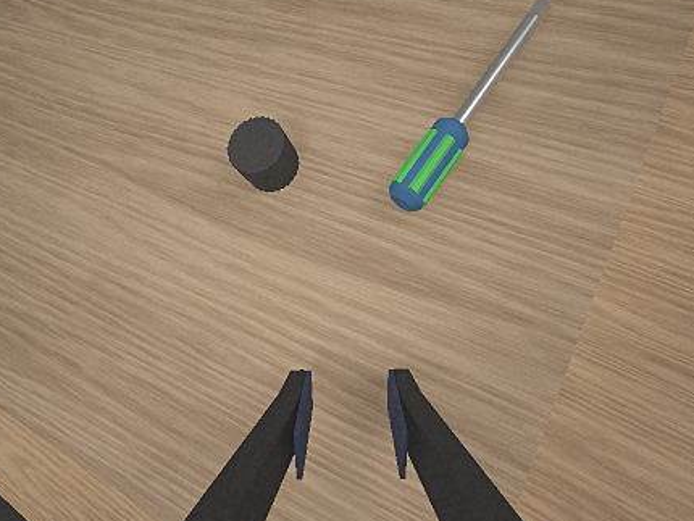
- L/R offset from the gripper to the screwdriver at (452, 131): right by 45 millimetres
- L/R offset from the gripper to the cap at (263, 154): left by 41 millimetres
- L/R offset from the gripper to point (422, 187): right by 31 millimetres
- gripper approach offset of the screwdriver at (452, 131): 35 millimetres
